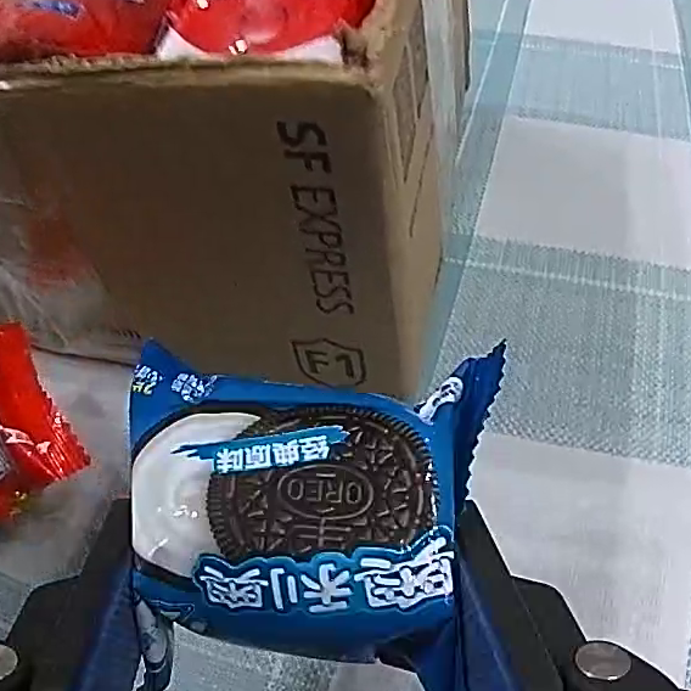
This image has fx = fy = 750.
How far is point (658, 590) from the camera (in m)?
0.153
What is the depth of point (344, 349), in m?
0.181
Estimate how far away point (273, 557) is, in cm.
9.5
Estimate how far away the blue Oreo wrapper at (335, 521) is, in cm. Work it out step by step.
Physical span: about 4.5 cm
Opposite edges: (132, 503), (454, 532)
Span in pixels = sqrt((454 - 132)^2 + (532 - 503)^2) = 323 px
Depth = focal length * physical span / span in pixels = 750 * 4.5 / 323 = 10.4 cm
